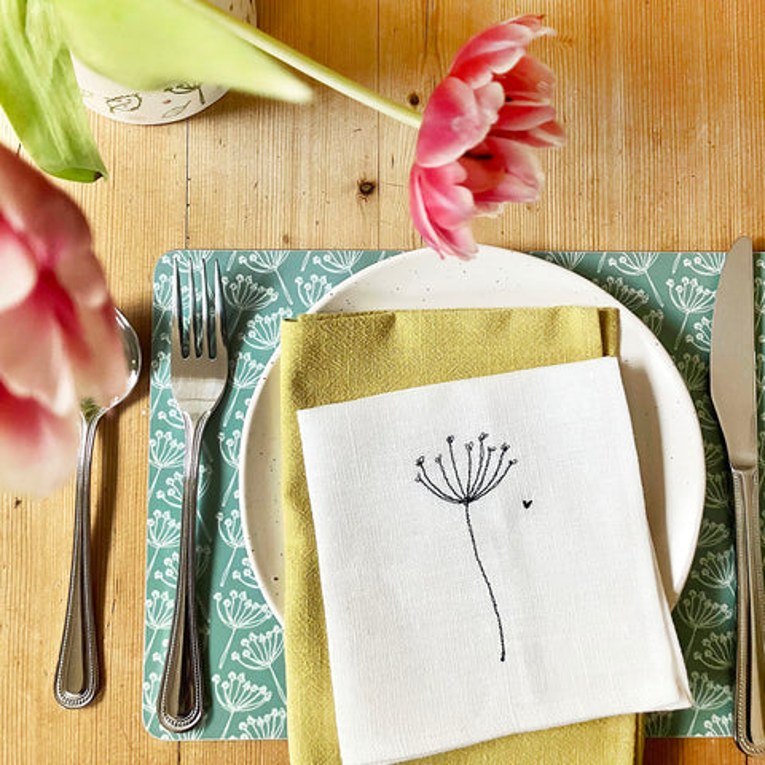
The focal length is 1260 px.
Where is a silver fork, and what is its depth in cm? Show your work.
Pixel: (195, 410)
Opposite edges: (179, 732), (204, 263)
Apparent size = √((204 - 179)² + (732 - 263)²) = 470 px
True size ≈ 20.4 cm
Distance from the camera = focal length · true size / apparent size = 1260 · 20.4 / 470 = 54.7 cm
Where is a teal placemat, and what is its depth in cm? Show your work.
Pixel: (220, 518)
Opposite edges: (149, 509), (761, 437)
Apparent size = √((761 - 149)² + (509 - 437)²) = 616 px
True size ≈ 27.0 cm
Distance from the camera = focal length · true size / apparent size = 1260 · 27.0 / 616 = 55.2 cm
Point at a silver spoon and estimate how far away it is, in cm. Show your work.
Pixel: (78, 585)
Opposite edges: (69, 706), (117, 314)
Apparent size = √((117 - 69)² + (706 - 314)²) = 395 px
True size ≈ 17.0 cm
Distance from the camera = focal length · true size / apparent size = 1260 · 17.0 / 395 = 54.2 cm
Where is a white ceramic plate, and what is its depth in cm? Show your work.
Pixel: (498, 289)
Opposite edges: (255, 391), (692, 404)
Apparent size = √((692 - 255)² + (404 - 391)²) = 437 px
True size ≈ 18.7 cm
Distance from the camera = focal length · true size / apparent size = 1260 · 18.7 / 437 = 53.9 cm
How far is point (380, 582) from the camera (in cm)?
51.6
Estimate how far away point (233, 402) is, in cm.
55.6
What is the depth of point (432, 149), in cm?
38.7
